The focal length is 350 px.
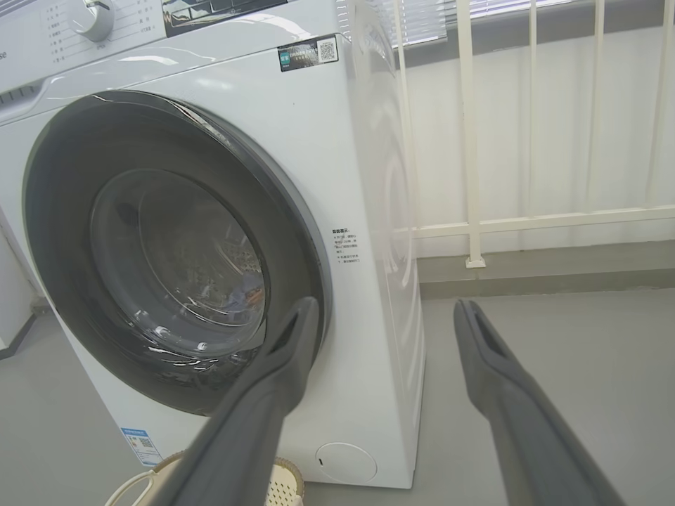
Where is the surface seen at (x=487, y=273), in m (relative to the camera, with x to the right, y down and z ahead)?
(0.496, 0.069, 1.093)

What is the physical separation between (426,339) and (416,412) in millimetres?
309

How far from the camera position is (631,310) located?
85.4 cm

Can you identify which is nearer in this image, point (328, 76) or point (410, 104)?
point (328, 76)

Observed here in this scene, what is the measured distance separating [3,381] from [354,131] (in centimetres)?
156.6

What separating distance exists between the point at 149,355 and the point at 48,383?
90.5 cm

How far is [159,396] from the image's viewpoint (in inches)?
22.16

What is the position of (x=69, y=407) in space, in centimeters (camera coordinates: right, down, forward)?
(-74.9, 43.5, 101.4)

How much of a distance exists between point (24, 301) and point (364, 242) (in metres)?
1.919

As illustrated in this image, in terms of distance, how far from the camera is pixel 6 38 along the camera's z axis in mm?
474

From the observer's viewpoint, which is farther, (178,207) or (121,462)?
(121,462)

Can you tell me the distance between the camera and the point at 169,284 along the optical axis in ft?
2.021

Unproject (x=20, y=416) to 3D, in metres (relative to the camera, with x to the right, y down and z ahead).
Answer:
(-0.902, 0.465, 1.026)

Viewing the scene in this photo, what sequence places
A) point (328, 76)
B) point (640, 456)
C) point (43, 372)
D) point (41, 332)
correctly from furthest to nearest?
1. point (41, 332)
2. point (43, 372)
3. point (640, 456)
4. point (328, 76)

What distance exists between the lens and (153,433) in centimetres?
65.6

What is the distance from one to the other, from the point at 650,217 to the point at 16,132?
4.809ft

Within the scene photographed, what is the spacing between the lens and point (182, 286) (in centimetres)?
61.1

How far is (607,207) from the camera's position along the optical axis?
999 millimetres

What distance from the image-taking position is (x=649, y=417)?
1.802 feet

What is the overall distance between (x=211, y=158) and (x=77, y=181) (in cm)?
22.2

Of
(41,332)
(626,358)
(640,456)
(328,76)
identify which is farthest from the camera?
(41,332)

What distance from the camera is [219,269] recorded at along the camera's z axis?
55.8 centimetres

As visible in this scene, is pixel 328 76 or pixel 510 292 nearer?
pixel 328 76
